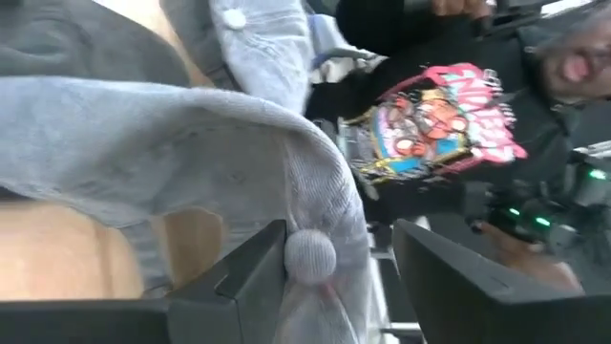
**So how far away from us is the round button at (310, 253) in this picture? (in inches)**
3.9

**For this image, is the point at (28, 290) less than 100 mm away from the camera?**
No

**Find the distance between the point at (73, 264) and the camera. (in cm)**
19.0

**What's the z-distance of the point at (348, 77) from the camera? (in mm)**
732

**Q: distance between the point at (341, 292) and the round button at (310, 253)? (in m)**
0.019

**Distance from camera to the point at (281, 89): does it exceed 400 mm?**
No

